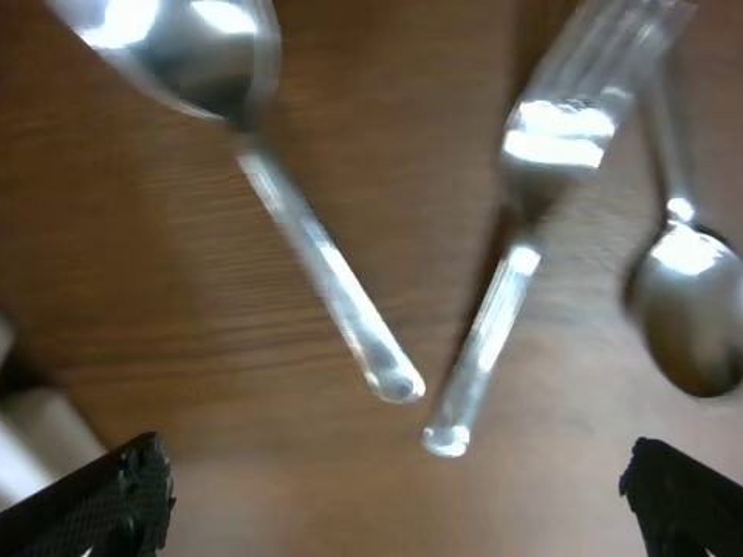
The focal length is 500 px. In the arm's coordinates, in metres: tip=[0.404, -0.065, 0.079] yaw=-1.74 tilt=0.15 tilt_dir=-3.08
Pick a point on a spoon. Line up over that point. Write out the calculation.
Spoon: at (202, 56)
Where the gripper would land: (390, 235)
Error right in the picture: about -0.052 m
Error up in the picture: about 0.056 m
Picture right, in the arm's axes = (cos(yaw), sin(yaw)) = (cos(-1.74), sin(-1.74)) = (-0.168, -0.986)
Picture up, in the arm's axes = (-sin(yaw), cos(yaw)) = (0.986, -0.168)
Move = error right * picture right + error up * picture up = -0.052 * (-0.168, -0.986) + 0.056 * (0.986, -0.168) = (0.064, 0.042) m
New position = tip + move = (0.404, -0.065) + (0.064, 0.042) = (0.468, -0.023) m
Distance to move = sqrt(0.064^2 + 0.042^2) = 0.077 m
Lined up before moving (within 0.02 m)? 0.077 >= 0.02, so no
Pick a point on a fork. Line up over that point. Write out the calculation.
Fork: at (550, 140)
Where the gripper would land: (390, 235)
Error right in the picture: about 0.048 m
Error up in the picture: about 0.033 m
Picture right, in the arm's axes = (cos(yaw), sin(yaw)) = (cos(-1.74), sin(-1.74)) = (-0.168, -0.986)
Picture up, in the arm's axes = (-sin(yaw), cos(yaw)) = (0.986, -0.168)
Move = error right * picture right + error up * picture up = 0.048 * (-0.168, -0.986) + 0.033 * (0.986, -0.168) = (0.024, -0.053) m
New position = tip + move = (0.404, -0.065) + (0.024, -0.053) = (0.428, -0.118) m
Distance to move = sqrt(0.024^2 + (-0.053)^2) = 0.058 m
Lined up before moving (within 0.02 m)? 0.058 >= 0.02, so no
